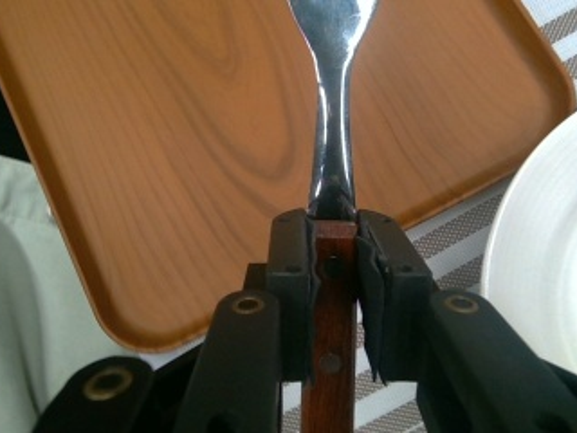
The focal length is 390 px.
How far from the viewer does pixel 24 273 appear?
267 mm

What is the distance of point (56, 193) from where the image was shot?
0.219 m

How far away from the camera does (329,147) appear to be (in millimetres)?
100

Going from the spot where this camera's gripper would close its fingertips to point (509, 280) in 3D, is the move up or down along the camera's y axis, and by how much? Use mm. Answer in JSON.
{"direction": "down", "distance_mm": 21}

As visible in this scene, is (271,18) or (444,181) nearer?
(444,181)

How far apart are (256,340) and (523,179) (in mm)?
156

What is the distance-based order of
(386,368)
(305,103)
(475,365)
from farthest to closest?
(305,103)
(386,368)
(475,365)

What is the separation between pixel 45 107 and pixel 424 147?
8.57 inches

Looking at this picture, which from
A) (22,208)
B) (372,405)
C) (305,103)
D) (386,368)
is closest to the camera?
(386,368)

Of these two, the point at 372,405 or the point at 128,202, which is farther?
the point at 128,202

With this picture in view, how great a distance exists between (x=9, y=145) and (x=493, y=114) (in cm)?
32.2

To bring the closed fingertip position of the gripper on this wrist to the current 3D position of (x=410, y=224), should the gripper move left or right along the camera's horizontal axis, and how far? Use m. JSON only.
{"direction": "right", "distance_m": 0.051}

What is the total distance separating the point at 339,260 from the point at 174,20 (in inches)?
7.99

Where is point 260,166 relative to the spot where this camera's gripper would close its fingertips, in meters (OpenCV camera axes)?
(-0.026, -0.034, 0.103)

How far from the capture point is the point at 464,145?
0.671 ft

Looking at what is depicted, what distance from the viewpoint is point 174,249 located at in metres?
0.214

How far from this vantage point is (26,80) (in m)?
0.235

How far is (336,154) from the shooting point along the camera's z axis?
3.95 inches

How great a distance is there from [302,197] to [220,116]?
6.5 cm

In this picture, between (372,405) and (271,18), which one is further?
(271,18)

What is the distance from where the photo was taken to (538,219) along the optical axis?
0.554 feet

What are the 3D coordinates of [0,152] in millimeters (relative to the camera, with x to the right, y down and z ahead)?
(-209, -47, 287)

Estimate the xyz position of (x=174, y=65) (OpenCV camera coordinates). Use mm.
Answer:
(-66, -87, 227)

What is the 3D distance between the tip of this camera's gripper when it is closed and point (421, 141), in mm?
122

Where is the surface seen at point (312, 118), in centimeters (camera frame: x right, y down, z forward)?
(1.3, -5.4, 21.5)

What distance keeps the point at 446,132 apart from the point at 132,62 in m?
0.183

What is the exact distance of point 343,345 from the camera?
0.092 meters
